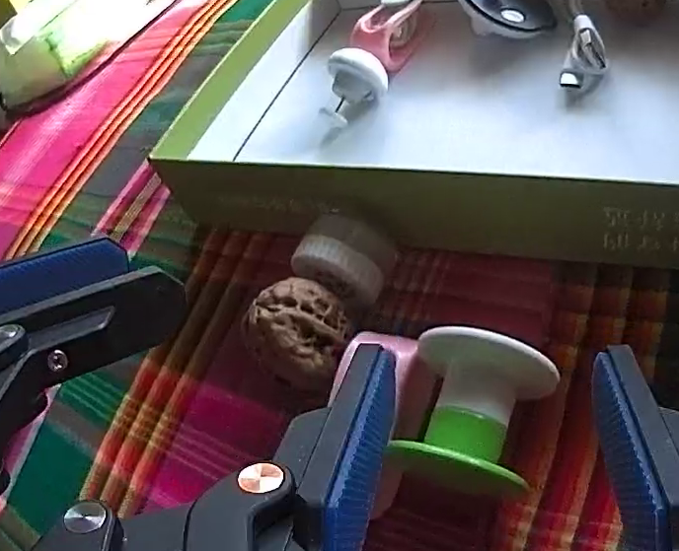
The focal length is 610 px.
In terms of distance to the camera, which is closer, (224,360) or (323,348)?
(323,348)

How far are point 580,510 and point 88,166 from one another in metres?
0.279

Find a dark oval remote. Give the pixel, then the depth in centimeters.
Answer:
(505,2), 21.7 centimeters

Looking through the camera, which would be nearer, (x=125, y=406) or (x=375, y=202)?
(x=375, y=202)

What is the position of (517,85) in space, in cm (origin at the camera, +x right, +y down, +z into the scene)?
(6.4, -7.0, 21.0)

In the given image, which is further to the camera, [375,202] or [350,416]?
[375,202]

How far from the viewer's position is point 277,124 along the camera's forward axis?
9.73 inches

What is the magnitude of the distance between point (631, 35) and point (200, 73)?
0.716ft

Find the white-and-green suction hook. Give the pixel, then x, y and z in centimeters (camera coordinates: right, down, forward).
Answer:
[479, 406], at (2.9, 2.8, 12.5)

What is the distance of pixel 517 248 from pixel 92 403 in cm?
15.4

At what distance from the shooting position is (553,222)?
146 millimetres

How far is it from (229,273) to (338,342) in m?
0.070

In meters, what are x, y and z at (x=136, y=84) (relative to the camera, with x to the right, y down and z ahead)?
(-0.125, -0.108, 0.336)

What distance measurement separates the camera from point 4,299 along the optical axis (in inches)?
6.25

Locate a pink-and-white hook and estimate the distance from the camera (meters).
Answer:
(375, 36), 0.229 meters

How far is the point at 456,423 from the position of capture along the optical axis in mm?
125

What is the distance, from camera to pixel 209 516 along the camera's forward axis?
7.9 centimetres

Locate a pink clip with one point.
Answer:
[408, 362]

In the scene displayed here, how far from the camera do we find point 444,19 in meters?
0.252

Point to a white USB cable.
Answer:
[582, 56]

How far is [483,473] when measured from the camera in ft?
0.367

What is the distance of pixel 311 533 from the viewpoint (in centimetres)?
8.0
